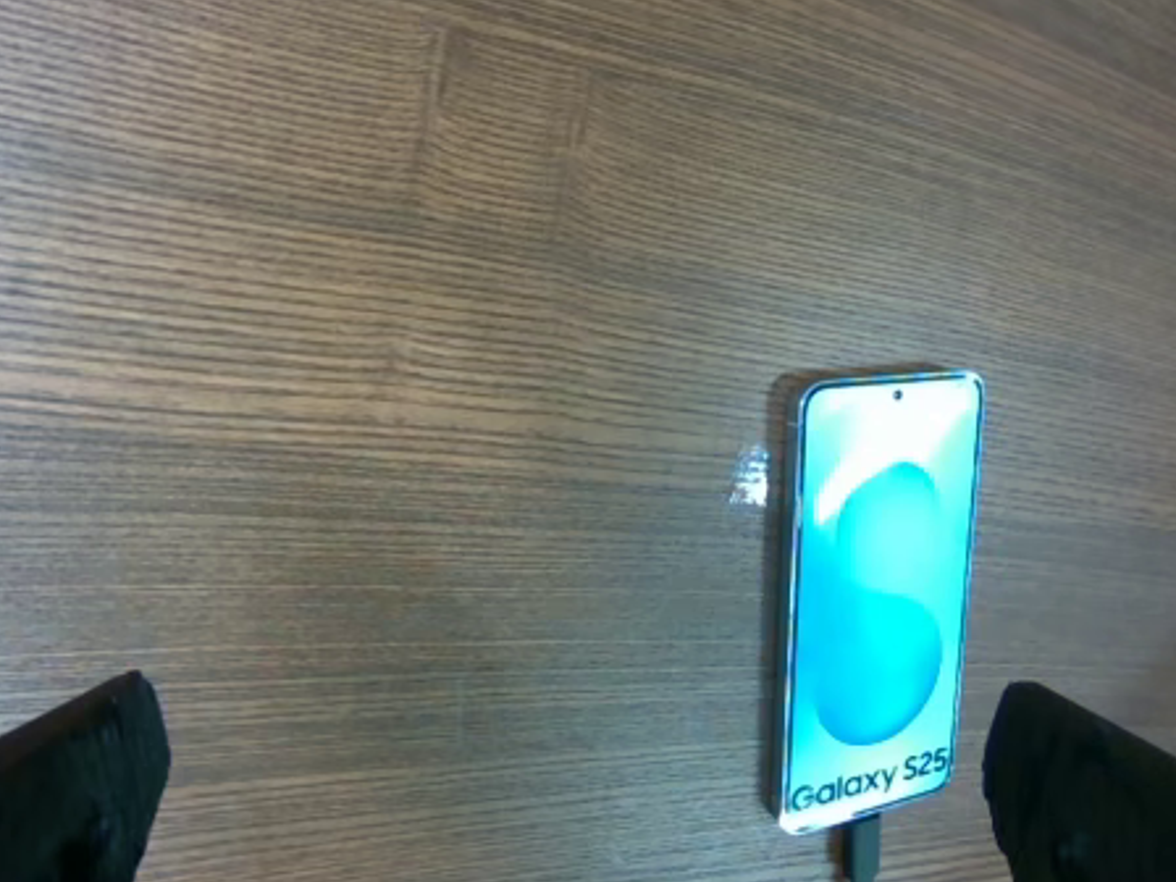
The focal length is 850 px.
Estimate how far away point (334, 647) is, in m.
0.21
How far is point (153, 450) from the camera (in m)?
0.19
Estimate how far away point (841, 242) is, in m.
0.25
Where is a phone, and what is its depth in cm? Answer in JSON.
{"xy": [883, 450], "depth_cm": 25.7}
